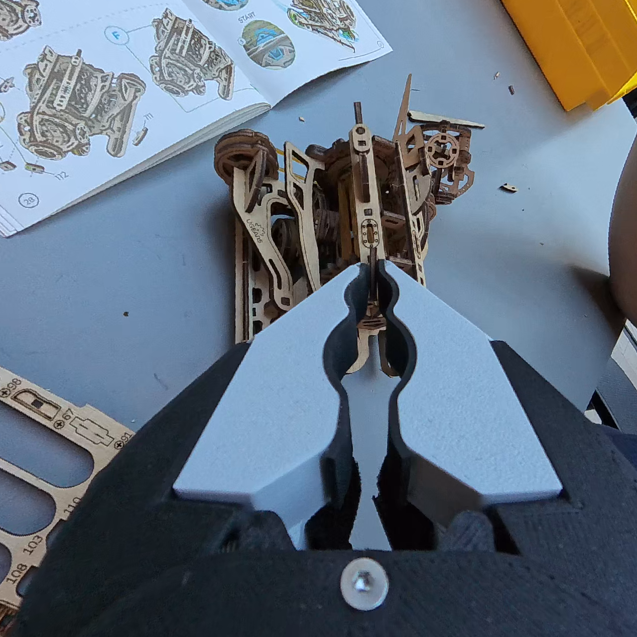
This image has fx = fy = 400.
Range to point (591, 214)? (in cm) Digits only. 41.1
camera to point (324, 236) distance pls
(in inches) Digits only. 7.1
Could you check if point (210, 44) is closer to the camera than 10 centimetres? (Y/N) N
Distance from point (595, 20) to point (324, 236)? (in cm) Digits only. 45.1
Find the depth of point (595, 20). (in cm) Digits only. 38.0
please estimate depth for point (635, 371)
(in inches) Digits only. 67.0
